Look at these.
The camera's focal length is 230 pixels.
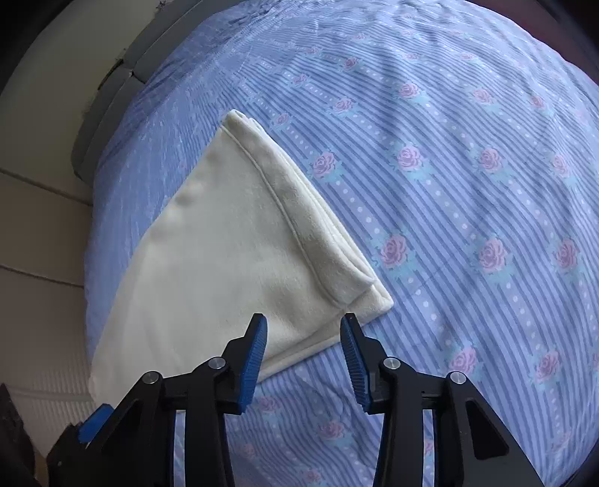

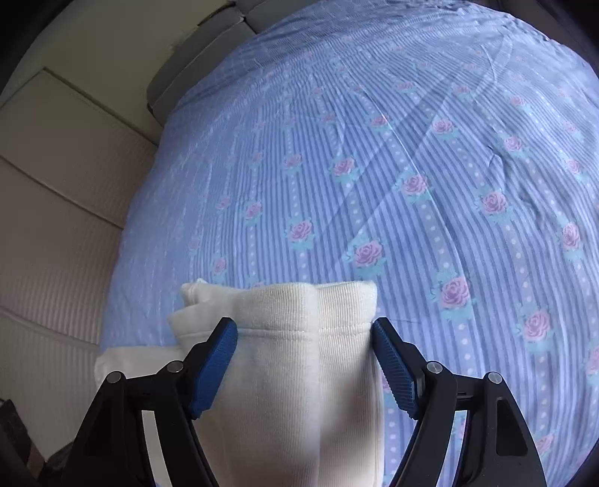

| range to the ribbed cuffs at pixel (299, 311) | 0.106 metres |
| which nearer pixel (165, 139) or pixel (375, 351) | pixel (375, 351) |
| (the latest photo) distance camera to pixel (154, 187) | 0.637 metres |
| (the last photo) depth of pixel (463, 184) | 0.130 metres |
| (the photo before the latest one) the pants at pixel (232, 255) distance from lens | 0.189 metres |
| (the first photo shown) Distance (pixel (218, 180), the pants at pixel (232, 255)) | 0.087 metres |
